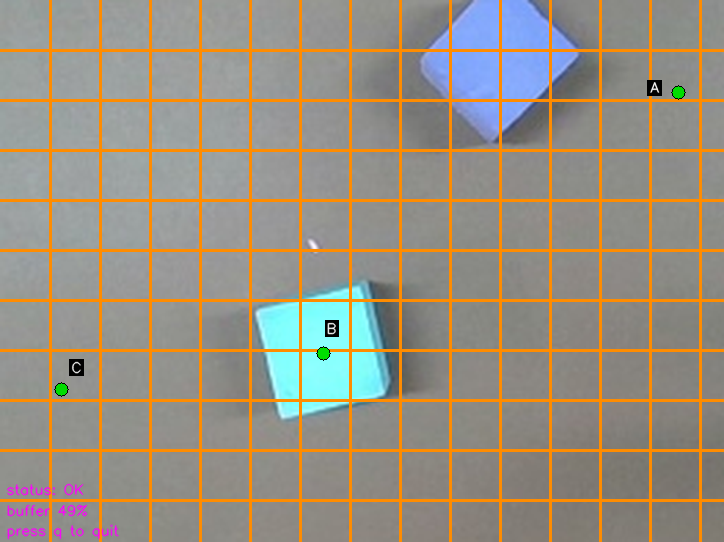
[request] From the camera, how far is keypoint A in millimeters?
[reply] That's 619 mm.
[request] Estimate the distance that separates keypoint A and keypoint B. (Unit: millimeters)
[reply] It's about 256 mm.
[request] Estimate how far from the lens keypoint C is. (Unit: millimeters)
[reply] 650 mm from the camera.
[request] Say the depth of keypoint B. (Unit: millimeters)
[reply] Keypoint B sits about 580 mm away.
